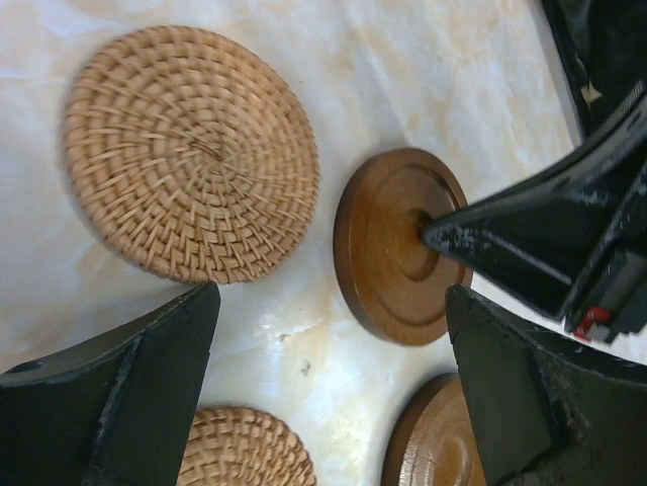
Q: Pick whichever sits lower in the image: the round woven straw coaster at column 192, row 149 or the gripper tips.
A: the gripper tips
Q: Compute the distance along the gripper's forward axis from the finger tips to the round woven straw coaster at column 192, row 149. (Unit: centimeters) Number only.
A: 3.9
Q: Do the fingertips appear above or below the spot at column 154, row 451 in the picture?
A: above
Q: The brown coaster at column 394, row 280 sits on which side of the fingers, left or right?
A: right
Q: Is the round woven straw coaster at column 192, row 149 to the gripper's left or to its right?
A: left
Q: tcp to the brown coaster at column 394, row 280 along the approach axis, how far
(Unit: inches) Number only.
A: 1.5
